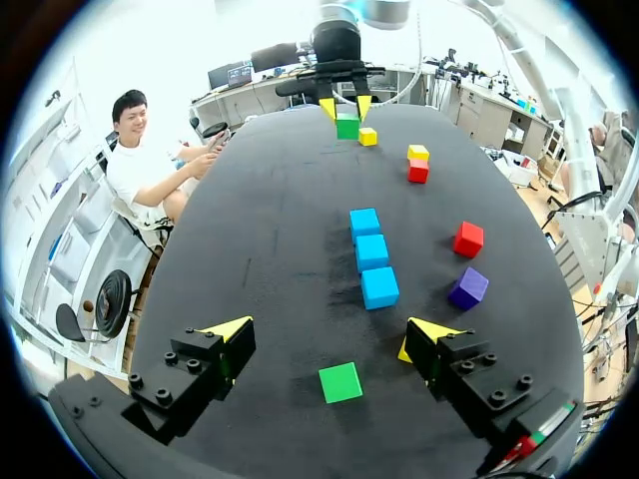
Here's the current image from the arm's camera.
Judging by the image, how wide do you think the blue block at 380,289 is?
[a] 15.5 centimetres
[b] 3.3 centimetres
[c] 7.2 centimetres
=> b
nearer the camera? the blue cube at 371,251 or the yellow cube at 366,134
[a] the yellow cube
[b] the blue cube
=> b
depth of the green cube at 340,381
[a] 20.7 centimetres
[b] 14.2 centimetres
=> b
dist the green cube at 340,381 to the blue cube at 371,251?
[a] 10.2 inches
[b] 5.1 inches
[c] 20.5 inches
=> b
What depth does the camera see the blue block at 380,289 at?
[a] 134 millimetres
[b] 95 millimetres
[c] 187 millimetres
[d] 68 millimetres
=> c
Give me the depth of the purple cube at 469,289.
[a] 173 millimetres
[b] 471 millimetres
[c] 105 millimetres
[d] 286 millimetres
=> a
